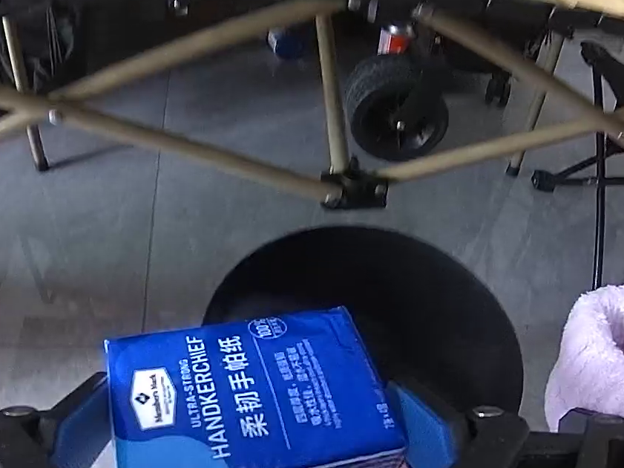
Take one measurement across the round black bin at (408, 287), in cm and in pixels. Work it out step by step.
True span ~ 21.0 cm
Opposite edges: (242, 257), (520, 352)
Span in the image = sqrt((520 - 242)**2 + (352 - 257)**2) = 294 px
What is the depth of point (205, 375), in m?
0.137
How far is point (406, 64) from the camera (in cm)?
84.1
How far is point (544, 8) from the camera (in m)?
0.210
